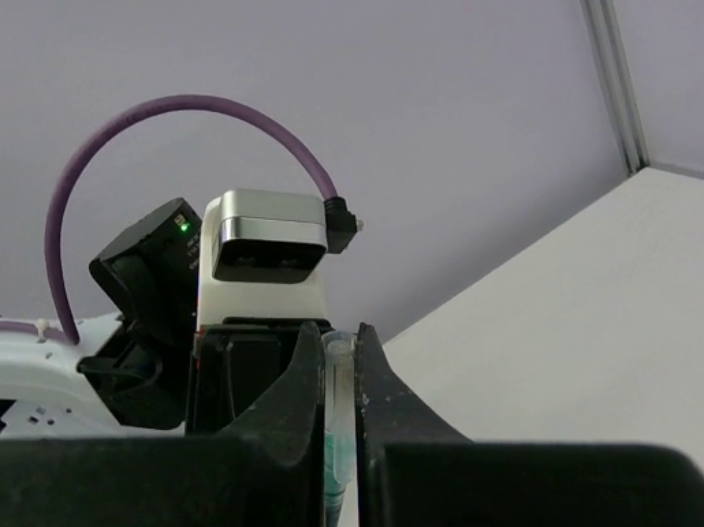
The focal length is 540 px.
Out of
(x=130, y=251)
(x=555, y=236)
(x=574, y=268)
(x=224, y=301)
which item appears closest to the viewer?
(x=224, y=301)

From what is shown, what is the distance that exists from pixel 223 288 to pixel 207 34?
0.522 m

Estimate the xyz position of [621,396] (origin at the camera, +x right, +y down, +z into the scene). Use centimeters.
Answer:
(27.8, 13.7, 54.9)

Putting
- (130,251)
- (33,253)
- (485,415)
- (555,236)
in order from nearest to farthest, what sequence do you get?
1. (130,251)
2. (485,415)
3. (33,253)
4. (555,236)

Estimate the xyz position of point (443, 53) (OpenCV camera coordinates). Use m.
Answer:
(0.128, -0.294, 0.748)

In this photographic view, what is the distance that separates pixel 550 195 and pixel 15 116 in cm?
77.1

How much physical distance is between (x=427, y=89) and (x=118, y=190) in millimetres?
440

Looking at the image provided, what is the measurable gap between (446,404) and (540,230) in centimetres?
39.6

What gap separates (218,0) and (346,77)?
185 mm

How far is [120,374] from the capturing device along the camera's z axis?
321 mm

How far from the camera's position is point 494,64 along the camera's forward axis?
2.549 ft

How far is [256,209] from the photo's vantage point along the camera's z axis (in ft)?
0.665

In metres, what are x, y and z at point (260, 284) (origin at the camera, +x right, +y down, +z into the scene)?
(-0.040, 0.009, 0.234)

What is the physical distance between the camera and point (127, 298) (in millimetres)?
290

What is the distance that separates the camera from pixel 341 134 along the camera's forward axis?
74.2 cm

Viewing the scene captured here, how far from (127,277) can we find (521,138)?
70.4cm

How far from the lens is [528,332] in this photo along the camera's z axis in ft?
2.247

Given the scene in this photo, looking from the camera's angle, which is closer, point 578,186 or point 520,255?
point 520,255

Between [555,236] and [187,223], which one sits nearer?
[187,223]

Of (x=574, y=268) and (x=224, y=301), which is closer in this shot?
(x=224, y=301)

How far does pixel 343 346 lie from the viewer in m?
0.127

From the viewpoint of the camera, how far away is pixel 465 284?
0.893 metres

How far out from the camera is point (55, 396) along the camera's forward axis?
367 millimetres
